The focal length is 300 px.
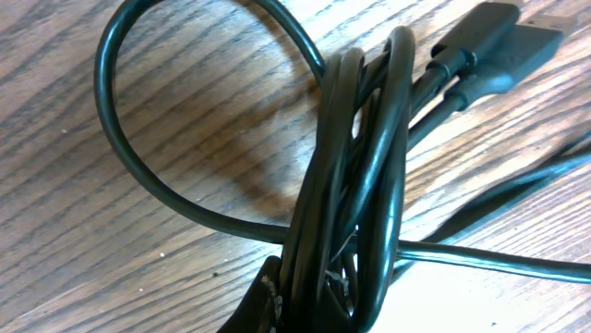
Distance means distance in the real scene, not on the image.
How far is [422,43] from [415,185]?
0.199 ft

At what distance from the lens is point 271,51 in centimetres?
10.7

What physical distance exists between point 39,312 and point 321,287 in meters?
0.128

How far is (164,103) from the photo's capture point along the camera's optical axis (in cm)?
10.6

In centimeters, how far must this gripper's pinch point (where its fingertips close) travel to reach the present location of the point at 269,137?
5.1

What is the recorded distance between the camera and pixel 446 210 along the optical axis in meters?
0.146

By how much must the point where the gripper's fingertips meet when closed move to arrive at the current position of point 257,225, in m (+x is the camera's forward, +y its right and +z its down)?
(0.026, -0.015, -0.010)

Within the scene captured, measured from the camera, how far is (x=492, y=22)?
7.8cm

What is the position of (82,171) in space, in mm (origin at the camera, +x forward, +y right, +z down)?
(108, -77, 2)

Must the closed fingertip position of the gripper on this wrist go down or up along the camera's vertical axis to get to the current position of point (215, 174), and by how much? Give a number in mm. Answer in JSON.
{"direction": "up", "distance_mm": 31}

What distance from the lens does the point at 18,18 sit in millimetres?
90

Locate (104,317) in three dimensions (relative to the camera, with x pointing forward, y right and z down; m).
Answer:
(0.129, -0.083, 0.065)

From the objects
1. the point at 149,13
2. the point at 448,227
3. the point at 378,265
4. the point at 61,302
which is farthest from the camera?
the point at 448,227

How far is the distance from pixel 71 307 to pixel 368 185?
0.136m

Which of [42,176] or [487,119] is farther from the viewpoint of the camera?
[487,119]

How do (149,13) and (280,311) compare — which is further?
(149,13)

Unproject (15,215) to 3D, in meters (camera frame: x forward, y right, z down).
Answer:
(0.108, -0.102, 0.017)

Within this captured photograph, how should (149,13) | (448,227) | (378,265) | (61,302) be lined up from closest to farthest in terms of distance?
(378,265) < (149,13) < (61,302) < (448,227)

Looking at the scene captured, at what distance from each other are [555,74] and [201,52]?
0.151 meters

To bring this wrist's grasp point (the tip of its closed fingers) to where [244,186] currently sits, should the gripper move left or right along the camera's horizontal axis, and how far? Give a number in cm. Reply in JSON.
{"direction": "left", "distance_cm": 2.0}

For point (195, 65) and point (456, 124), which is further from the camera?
point (456, 124)

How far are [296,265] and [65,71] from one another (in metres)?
0.097

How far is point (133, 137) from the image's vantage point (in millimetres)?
107

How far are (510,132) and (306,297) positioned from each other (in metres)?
0.128

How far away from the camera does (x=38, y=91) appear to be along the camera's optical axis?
9.7 centimetres

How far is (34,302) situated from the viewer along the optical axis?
0.120m

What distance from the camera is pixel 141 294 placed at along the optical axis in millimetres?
128
